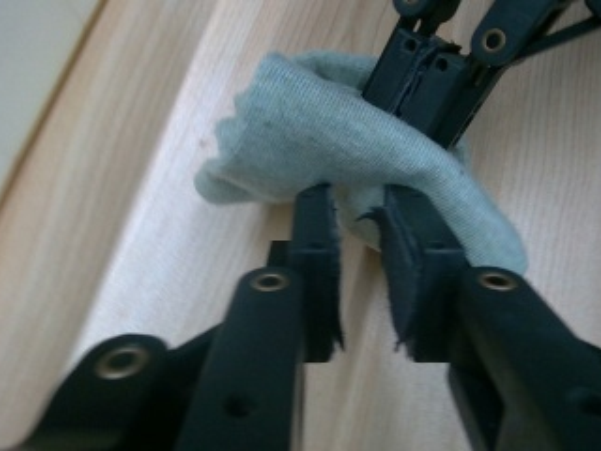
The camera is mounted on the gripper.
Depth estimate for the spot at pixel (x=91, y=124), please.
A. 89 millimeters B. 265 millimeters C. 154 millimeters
C. 154 millimeters
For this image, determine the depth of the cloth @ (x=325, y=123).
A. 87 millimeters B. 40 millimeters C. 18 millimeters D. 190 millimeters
A. 87 millimeters
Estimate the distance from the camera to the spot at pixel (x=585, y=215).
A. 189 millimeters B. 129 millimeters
B. 129 millimeters
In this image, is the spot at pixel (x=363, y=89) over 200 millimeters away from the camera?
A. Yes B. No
B. No
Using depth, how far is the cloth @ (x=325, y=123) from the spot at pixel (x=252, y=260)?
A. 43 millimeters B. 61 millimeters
B. 61 millimeters
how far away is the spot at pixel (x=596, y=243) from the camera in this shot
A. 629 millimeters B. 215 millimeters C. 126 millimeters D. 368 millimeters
C. 126 millimeters
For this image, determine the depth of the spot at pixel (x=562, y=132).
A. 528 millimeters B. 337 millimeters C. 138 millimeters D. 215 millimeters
C. 138 millimeters
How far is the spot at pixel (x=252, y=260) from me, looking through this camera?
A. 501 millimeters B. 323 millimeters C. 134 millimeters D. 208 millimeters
C. 134 millimeters
